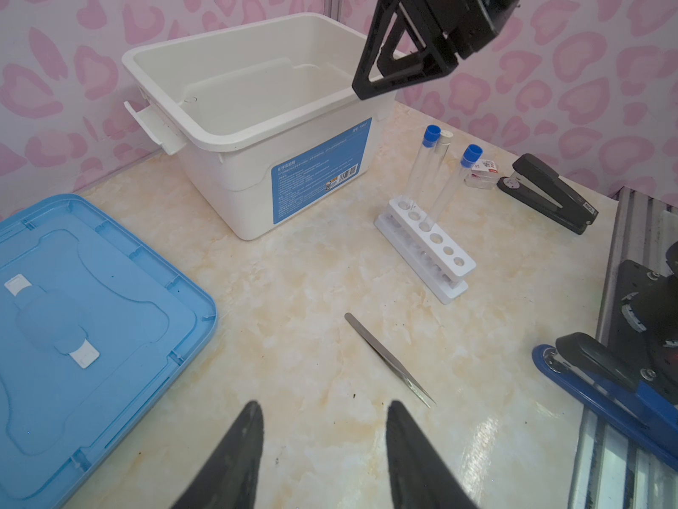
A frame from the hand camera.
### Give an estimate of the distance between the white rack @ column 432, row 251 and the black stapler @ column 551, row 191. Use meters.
0.276 meters.

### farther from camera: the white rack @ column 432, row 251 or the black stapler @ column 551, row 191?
The black stapler.

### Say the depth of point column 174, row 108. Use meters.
0.279 meters.

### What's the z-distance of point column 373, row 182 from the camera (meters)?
0.517 meters.

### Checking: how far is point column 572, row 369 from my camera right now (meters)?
0.340 meters.

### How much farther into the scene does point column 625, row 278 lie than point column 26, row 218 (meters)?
0.068 meters.

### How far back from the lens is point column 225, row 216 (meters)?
0.397 meters.

